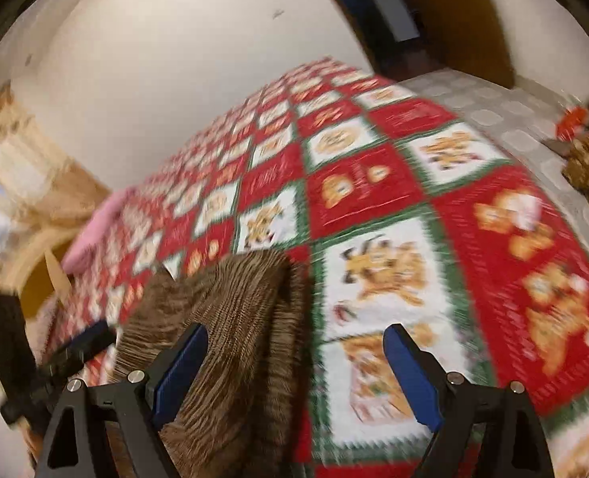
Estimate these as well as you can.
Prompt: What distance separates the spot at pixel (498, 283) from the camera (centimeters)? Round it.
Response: Roughly 9 cm.

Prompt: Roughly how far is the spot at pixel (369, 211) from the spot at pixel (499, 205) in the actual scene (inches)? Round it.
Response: Roughly 4 in.

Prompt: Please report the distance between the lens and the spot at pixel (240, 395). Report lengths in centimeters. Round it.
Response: Roughly 11 cm.

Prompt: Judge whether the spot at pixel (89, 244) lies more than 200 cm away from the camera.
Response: No.

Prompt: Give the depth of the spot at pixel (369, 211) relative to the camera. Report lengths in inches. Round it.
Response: Roughly 7 in.

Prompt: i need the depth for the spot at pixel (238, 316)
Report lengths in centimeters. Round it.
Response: Roughly 14 cm.

